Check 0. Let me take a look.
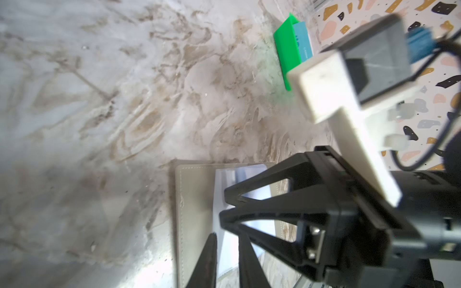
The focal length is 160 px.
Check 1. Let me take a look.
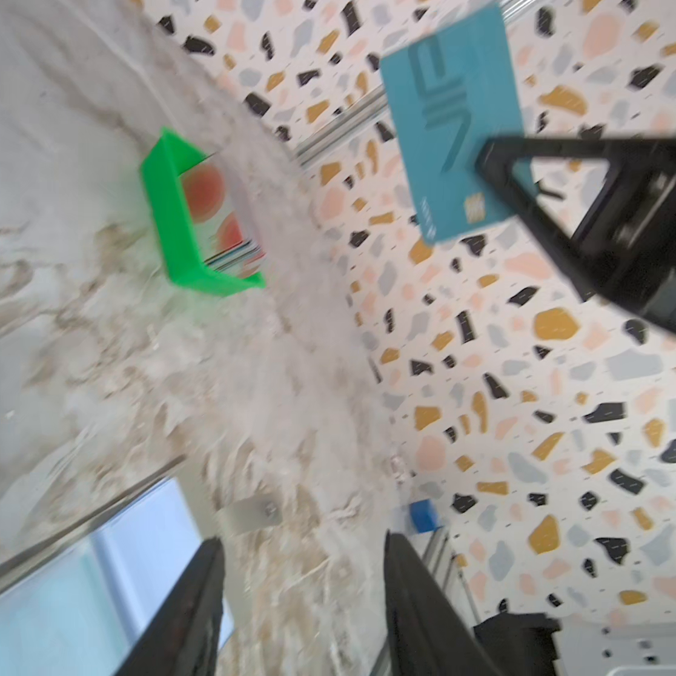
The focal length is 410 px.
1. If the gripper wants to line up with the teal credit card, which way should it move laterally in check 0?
right
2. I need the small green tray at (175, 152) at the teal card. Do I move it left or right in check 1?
right
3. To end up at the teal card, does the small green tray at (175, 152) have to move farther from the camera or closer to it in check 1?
closer
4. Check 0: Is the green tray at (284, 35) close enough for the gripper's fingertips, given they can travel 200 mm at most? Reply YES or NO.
NO
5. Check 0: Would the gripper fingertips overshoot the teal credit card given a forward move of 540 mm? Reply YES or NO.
YES
